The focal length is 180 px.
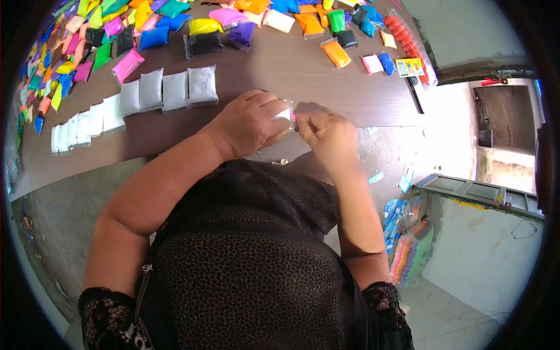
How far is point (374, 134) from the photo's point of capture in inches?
46.04

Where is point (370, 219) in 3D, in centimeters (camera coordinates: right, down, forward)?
(16.5, 8.8, 27.9)

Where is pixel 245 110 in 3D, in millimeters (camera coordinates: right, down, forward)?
(-45, -82, 237)

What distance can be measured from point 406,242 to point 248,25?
193.7 centimetres

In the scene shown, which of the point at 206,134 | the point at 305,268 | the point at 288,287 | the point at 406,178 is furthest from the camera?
the point at 406,178

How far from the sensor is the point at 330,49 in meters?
0.30

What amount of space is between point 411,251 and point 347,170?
5.695ft

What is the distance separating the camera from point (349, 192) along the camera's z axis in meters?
0.27

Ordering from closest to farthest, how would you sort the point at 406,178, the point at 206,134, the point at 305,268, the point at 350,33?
the point at 305,268, the point at 206,134, the point at 350,33, the point at 406,178

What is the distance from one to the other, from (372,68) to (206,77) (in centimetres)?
37.0

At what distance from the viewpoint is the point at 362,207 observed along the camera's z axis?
0.27 metres

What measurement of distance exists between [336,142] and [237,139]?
0.463 ft

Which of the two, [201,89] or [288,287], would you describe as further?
[201,89]

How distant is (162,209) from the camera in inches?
8.18

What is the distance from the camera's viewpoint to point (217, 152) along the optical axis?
0.25m

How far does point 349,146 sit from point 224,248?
21.6 centimetres

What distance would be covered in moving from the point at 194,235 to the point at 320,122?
228 mm

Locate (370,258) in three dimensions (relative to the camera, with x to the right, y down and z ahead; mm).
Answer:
(167, 159, 261)

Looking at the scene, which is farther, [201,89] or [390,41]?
[390,41]

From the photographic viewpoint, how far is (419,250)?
3.873ft

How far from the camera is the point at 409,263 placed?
1.23m

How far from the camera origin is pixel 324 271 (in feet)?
0.64
